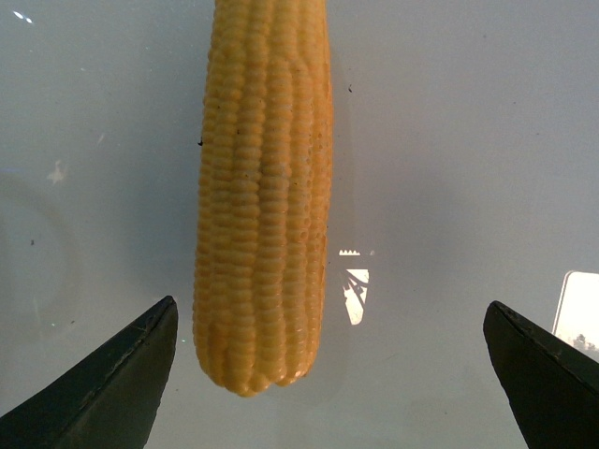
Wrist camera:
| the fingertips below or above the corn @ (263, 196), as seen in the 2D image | below |
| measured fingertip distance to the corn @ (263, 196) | 1.6 in |
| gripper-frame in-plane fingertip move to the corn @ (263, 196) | left by 0.8 in, up by 0.8 in |
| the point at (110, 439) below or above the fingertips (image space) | below |
